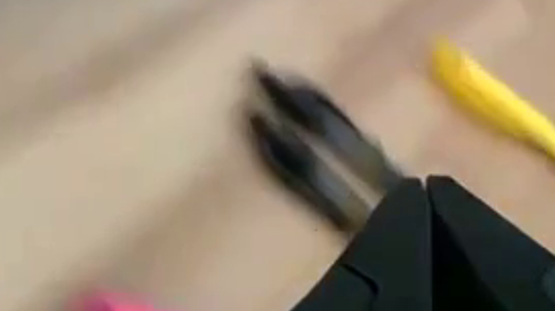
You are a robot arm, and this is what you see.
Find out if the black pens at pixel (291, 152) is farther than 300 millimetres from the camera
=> Nope
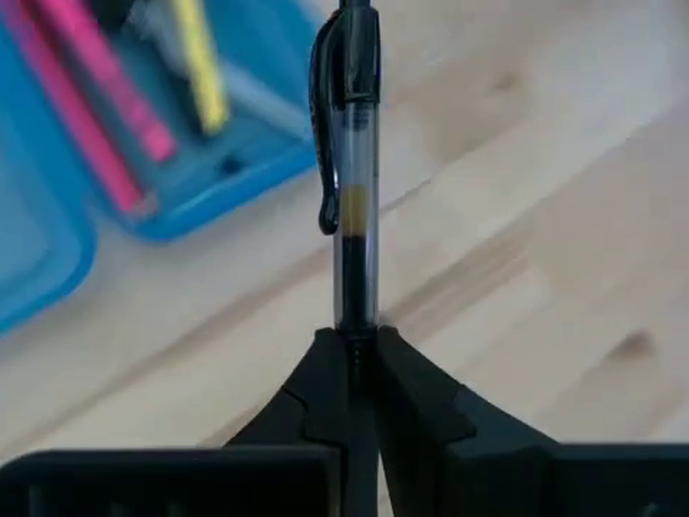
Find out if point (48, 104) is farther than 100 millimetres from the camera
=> Yep
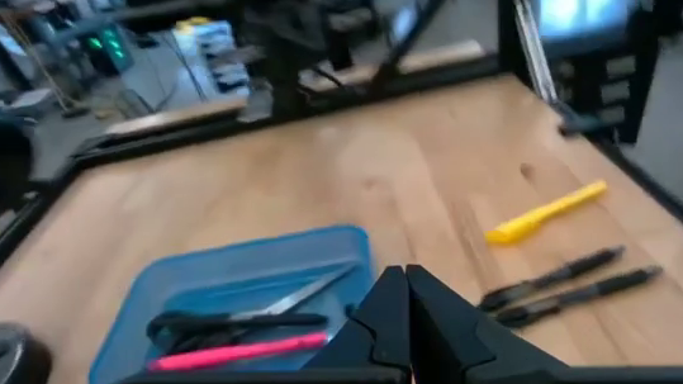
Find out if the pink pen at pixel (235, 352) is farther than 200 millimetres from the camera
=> Yep
